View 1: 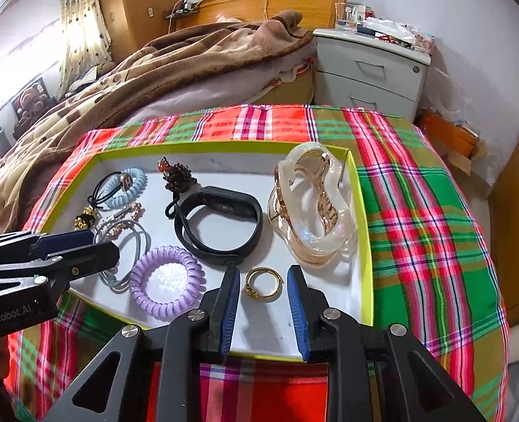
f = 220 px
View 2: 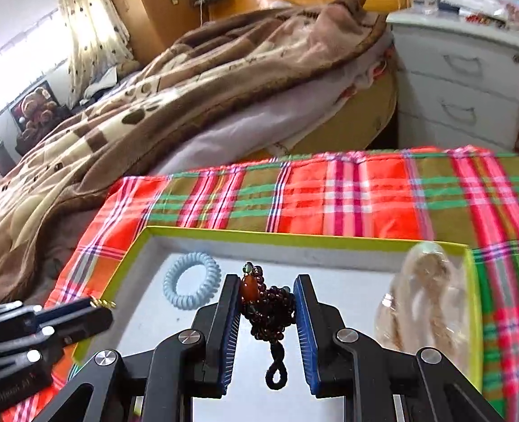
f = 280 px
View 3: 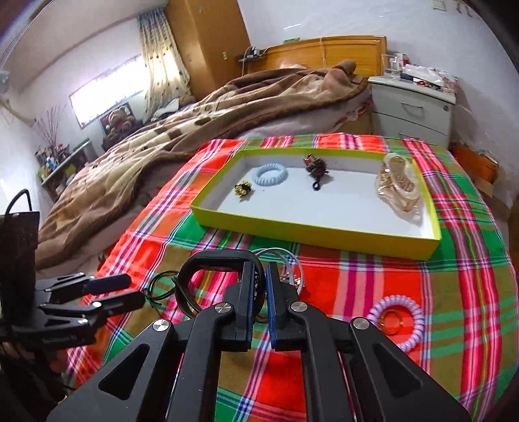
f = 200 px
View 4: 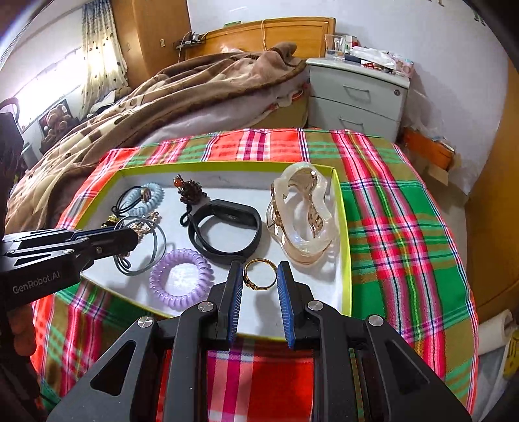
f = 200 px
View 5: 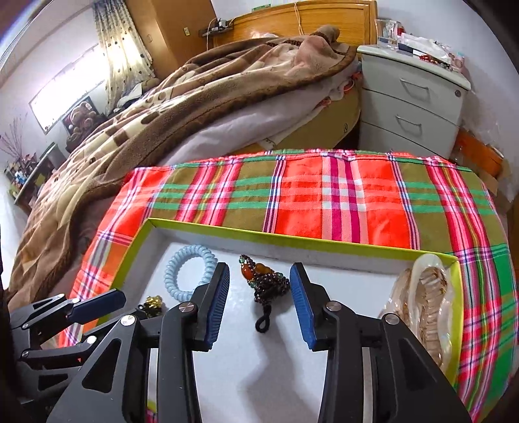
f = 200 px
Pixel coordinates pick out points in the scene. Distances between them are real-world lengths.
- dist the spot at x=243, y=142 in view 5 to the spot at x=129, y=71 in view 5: 232cm.
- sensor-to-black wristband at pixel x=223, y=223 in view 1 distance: 17cm.
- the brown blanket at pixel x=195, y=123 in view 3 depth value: 80cm.
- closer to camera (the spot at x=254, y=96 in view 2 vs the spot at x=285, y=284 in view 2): The spot at x=285, y=284 in view 2.
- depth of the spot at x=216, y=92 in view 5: 41cm.
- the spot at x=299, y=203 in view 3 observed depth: 24cm.
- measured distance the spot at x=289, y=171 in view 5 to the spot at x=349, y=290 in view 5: 13cm.
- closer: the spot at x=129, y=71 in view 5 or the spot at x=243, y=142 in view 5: The spot at x=243, y=142 in view 5.
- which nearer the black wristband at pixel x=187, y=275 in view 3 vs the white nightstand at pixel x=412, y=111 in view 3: The black wristband.
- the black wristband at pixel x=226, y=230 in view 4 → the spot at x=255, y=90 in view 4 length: 53cm.
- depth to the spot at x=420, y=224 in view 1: 15cm.
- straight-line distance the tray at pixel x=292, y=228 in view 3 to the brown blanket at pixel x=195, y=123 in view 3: 82cm.
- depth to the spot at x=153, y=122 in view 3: 183cm.
